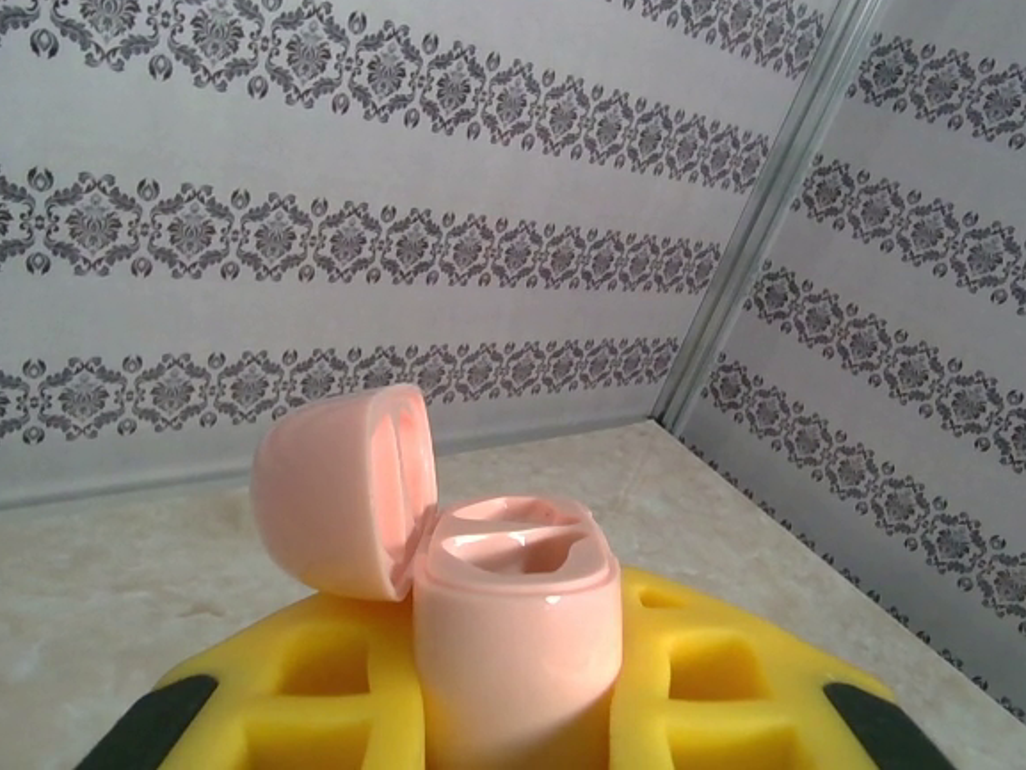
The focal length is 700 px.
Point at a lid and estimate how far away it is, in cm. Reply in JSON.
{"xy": [338, 486], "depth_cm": 6.6}
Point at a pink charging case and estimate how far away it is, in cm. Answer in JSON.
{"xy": [518, 628], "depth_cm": 5.9}
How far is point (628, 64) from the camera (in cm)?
63.3
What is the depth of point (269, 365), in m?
0.58
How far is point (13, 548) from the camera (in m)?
0.46
